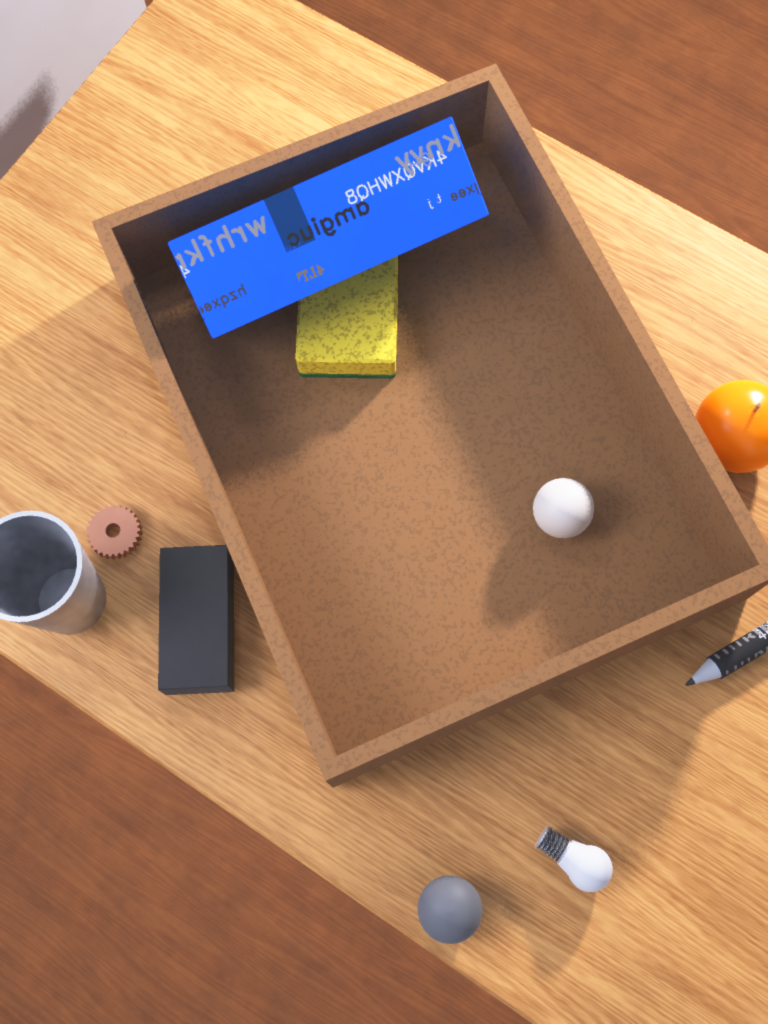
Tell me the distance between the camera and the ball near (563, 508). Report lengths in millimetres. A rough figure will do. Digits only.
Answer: 727
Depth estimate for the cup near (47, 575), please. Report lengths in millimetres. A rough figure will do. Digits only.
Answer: 754
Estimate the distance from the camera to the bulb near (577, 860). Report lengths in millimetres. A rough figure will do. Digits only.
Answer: 682
